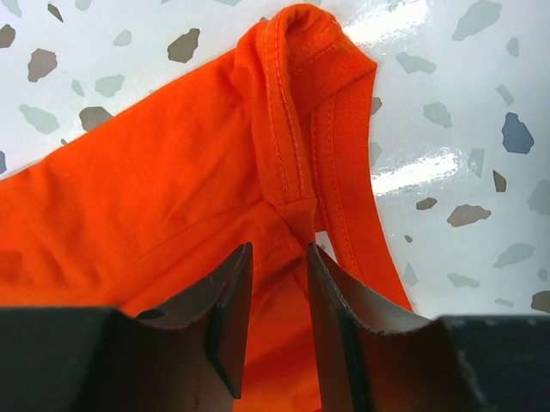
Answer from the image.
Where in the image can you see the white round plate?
white round plate not found

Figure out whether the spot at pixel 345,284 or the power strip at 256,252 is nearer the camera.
power strip not visible

